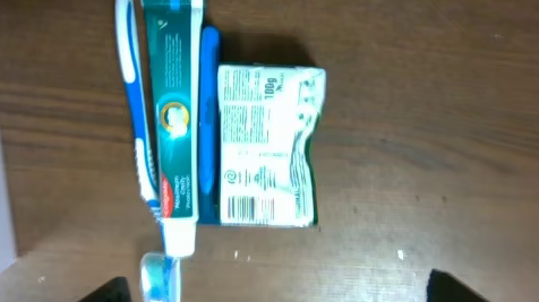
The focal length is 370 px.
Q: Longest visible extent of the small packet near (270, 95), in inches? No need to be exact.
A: 3 inches, roughly.
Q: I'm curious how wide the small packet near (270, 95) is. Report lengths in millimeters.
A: The small packet near (270, 95): about 45 millimeters.
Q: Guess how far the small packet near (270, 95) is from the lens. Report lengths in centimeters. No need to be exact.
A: About 19 centimeters.
